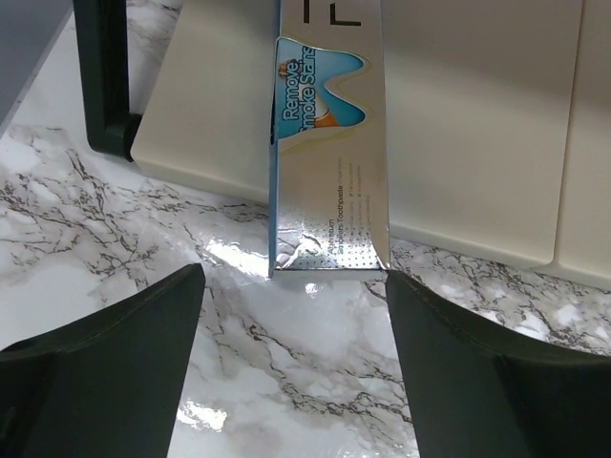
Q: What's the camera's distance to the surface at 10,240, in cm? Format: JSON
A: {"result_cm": 20.5}
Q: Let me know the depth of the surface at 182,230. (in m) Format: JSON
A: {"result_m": 0.213}
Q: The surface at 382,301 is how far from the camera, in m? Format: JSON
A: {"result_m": 0.215}
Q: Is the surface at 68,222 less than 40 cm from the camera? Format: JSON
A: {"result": true}
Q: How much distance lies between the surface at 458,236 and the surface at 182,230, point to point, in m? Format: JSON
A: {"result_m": 0.152}
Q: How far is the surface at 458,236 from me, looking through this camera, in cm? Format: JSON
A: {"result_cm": 19.7}
